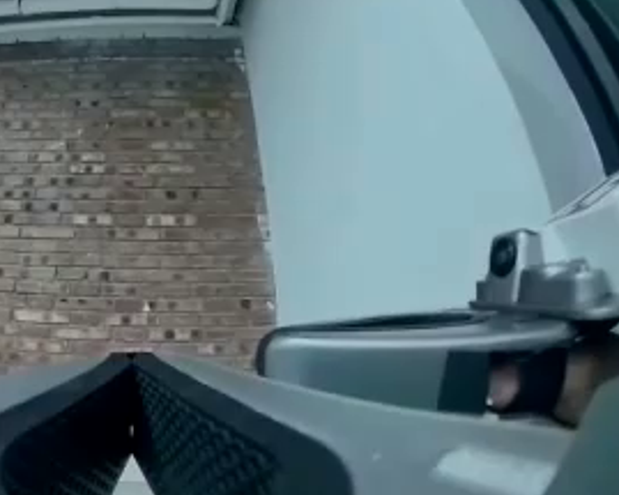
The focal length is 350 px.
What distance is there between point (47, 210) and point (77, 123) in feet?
1.507

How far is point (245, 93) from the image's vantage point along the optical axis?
5.521 ft

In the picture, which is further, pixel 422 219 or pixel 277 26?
pixel 277 26

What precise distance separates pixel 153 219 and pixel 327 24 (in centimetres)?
99.8

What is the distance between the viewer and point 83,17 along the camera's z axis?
1214 mm

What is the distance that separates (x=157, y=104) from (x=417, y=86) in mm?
1226

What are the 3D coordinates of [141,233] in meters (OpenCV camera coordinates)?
(-0.672, -0.043, 1.321)

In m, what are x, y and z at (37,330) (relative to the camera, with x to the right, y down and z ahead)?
(-0.997, 0.378, 1.066)

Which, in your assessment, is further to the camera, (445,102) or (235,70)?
(235,70)

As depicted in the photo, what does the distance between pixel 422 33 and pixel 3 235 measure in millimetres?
1576

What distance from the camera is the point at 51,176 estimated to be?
117.7 cm

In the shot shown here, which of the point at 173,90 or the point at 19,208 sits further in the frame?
the point at 173,90

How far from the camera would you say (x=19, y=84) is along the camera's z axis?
1.156 meters

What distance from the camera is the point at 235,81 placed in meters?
1.676

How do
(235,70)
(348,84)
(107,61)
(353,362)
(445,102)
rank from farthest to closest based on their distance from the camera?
(235,70) → (107,61) → (348,84) → (445,102) → (353,362)

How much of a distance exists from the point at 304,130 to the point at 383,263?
1.897 ft

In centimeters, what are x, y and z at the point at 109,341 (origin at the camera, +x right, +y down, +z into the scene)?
(-73.0, 40.0, 119.2)

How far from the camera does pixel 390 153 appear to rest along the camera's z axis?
2.846 ft

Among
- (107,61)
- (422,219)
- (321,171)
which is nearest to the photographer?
(422,219)

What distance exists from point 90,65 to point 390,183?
1.521 meters

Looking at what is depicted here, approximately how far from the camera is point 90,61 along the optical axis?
4.423 feet

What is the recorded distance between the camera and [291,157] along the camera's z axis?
1.372 metres

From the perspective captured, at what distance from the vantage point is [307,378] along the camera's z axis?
0.128 metres
